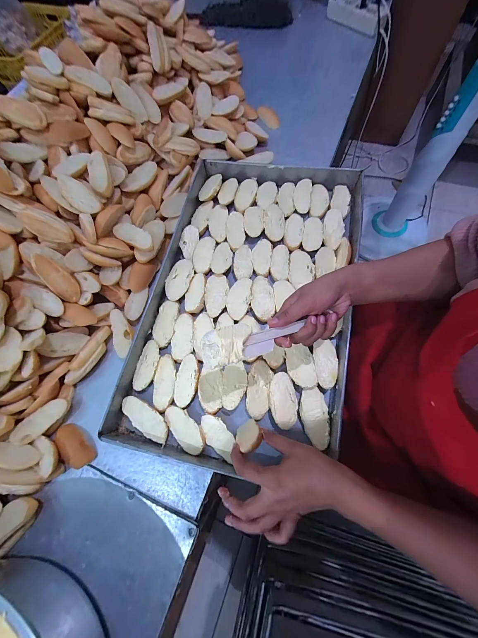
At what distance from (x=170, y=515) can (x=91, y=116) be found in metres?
0.821

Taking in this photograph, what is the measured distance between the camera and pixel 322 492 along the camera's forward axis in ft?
0.946

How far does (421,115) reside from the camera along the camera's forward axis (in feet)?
4.506

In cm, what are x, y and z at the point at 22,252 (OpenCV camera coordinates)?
(-40.2, -12.4, 46.1)

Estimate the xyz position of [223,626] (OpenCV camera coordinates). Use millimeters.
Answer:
(-49, 992, 801)

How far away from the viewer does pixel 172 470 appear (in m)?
0.411

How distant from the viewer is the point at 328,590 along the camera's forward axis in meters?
0.413

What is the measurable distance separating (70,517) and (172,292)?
1.334 feet

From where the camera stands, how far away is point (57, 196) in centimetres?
48.7

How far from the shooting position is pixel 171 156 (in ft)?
1.960

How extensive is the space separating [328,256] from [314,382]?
24.9 cm

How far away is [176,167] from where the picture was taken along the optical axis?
0.598 meters

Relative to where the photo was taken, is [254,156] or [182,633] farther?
[182,633]

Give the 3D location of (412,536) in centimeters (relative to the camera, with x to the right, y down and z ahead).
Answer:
(18.2, 22.8, 26.1)

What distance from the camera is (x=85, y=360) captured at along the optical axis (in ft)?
1.518

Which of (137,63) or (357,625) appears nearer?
(357,625)

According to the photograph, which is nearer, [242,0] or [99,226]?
[99,226]

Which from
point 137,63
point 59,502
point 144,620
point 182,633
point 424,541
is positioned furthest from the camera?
point 182,633

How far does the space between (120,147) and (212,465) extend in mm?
672

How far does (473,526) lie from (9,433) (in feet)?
2.182

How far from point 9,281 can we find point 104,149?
0.350 m

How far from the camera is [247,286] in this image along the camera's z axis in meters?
0.485

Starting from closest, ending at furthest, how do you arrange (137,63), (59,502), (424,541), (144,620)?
(424,541), (144,620), (59,502), (137,63)
